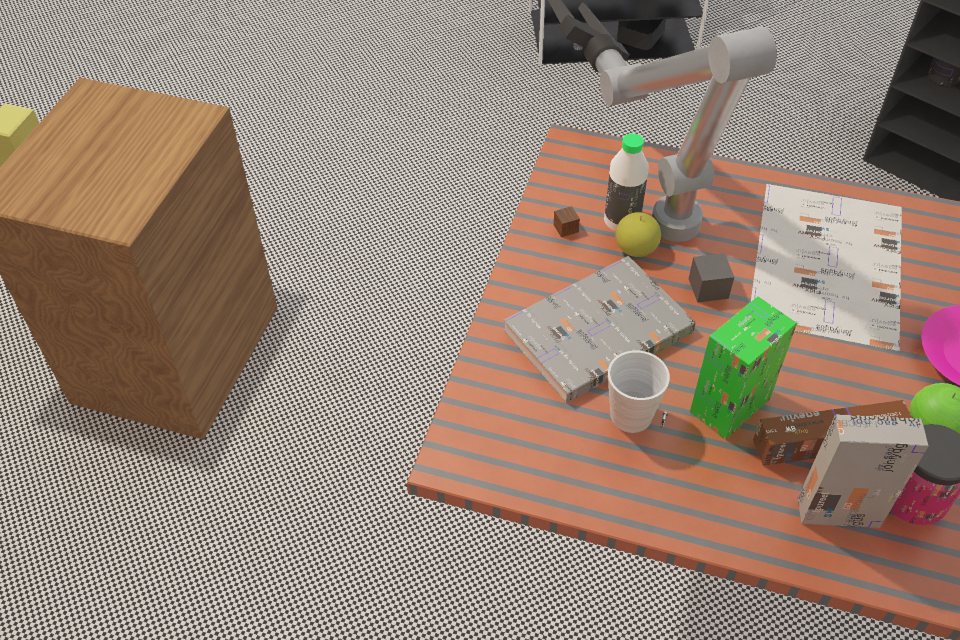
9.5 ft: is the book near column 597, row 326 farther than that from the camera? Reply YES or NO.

NO

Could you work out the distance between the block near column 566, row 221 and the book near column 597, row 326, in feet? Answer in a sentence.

The 3D distance between the block near column 566, row 221 and the book near column 597, row 326 comes to 0.7 ft.

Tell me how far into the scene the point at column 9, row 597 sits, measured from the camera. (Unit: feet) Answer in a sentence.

The depth of the point at column 9, row 597 is 7.1 ft.

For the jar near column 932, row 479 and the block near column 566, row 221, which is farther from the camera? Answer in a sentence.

As for the jar near column 932, row 479 and the block near column 566, row 221, the farther away is the block.

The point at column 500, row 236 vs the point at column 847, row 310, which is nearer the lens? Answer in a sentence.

Of the two, the point at column 500, row 236 and the point at column 847, row 310, the one nearest the camera is the point at column 847, row 310.

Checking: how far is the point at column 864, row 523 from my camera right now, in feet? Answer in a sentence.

The point at column 864, row 523 is at a depth of 4.2 ft.

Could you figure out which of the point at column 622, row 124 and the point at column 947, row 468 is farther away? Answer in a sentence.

Of the point at column 622, row 124 and the point at column 947, row 468, the one sitting further away is the point at column 622, row 124.

